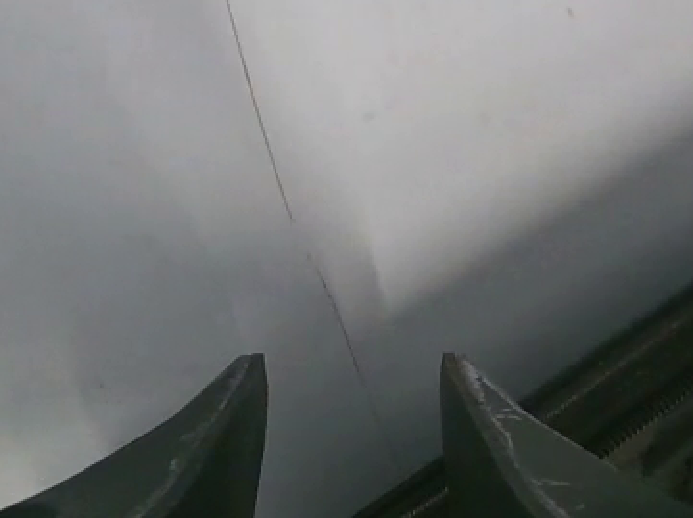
Q1. Depth reading at point <534, 482>? No need to be exact.
A1. about 84 mm

Q2. Depth reading at point <473, 150>? No need to be exact.
A2. about 171 mm

Q3. Depth reading at point <286, 87>? No need to be exact.
A3. about 145 mm

Q4. Depth reading at point <192, 430>? No need to be exact.
A4. about 103 mm

Q5. Depth reading at point <221, 494>? No need to be exact.
A5. about 101 mm

Q6. Depth reading at point <237, 104>? No need to be exact.
A6. about 141 mm

Q7. Can you tell if point <461, 325> is more than 400 mm away from the camera?
A7. no

